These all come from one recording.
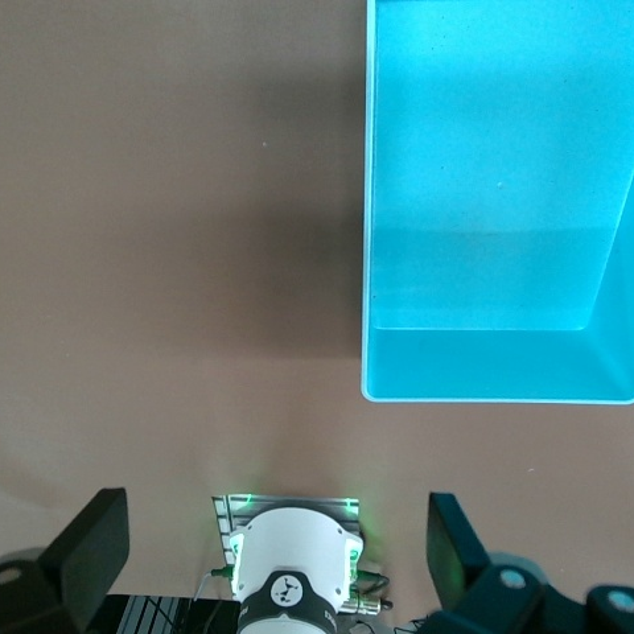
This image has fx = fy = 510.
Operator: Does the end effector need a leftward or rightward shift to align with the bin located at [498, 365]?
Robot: right
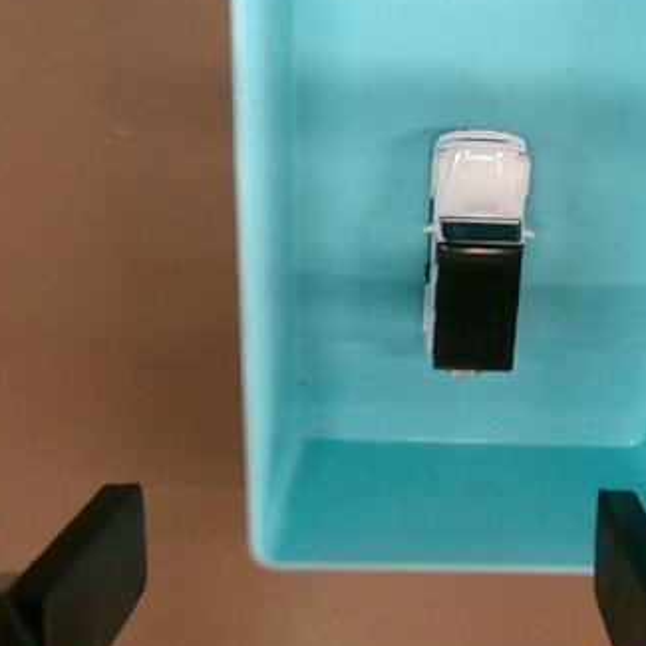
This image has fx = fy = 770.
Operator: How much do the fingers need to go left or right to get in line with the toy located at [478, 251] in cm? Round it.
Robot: right: 4 centimeters
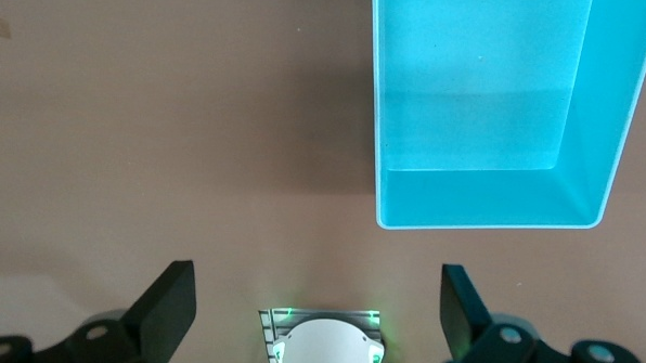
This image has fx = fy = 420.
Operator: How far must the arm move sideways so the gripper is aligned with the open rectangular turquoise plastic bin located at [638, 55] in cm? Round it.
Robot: right: 27 centimeters
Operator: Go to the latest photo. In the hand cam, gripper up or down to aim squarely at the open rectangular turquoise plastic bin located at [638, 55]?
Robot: up
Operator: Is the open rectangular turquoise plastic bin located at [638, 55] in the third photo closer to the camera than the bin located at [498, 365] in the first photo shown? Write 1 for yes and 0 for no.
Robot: 1
